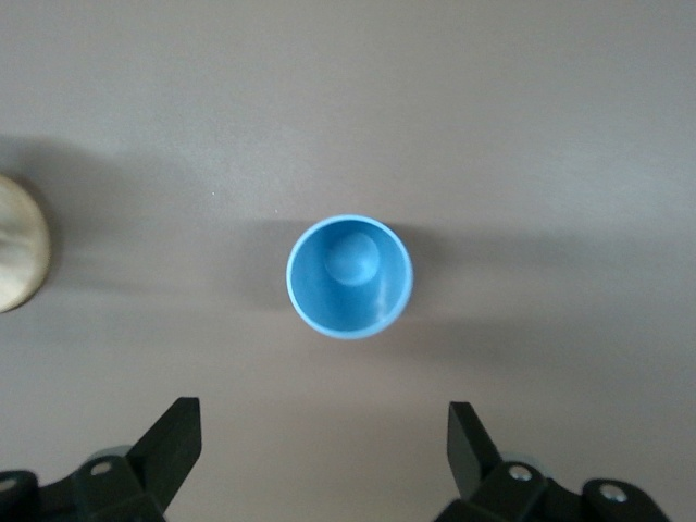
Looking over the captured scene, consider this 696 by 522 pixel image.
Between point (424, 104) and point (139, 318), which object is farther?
point (139, 318)

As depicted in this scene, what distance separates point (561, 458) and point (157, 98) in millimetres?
486

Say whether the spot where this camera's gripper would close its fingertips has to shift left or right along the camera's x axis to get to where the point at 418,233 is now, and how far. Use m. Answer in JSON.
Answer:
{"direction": "right", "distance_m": 0.068}

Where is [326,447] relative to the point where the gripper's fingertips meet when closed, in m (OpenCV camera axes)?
(-0.013, 0.109, 0.231)

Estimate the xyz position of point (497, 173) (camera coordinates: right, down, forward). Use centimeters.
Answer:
(12.5, -7.9, 35.8)

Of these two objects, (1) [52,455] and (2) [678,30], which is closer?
(2) [678,30]

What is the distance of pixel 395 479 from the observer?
1.306ft

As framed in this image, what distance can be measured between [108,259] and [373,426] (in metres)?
0.28

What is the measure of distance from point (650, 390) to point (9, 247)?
58.7 cm

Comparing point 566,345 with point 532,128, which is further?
point 566,345

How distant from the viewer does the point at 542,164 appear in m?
0.36

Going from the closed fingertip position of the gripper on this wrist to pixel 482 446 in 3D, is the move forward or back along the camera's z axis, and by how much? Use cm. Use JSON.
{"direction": "back", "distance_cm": 4.4}

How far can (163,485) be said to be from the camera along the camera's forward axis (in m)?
0.12

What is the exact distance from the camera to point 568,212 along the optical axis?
1.188 feet

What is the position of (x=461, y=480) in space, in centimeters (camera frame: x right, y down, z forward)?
(3.5, 6.7, 13.2)

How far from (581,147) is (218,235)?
1.051 ft

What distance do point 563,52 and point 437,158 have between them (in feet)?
0.43

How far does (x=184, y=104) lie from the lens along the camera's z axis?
35.4cm

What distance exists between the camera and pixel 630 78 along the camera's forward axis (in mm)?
346

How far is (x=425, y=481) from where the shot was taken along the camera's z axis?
0.40m

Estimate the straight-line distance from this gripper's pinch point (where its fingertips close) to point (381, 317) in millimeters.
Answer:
124

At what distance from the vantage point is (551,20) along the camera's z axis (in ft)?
1.12

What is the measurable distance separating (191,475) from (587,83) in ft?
1.64

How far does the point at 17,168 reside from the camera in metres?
0.36

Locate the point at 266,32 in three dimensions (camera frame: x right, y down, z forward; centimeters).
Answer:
(-7.0, -19.2, 34.5)
